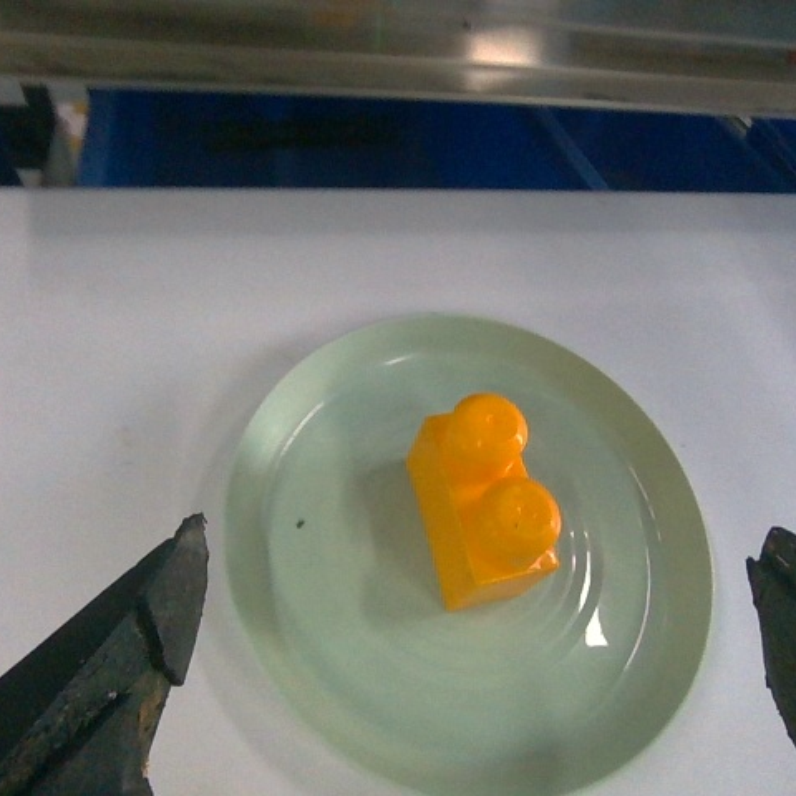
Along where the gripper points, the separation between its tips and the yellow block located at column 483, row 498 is 4 inches.
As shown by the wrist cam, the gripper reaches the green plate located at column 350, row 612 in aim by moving down.
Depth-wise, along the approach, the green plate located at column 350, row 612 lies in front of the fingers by 4 inches.
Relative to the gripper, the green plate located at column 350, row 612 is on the left.
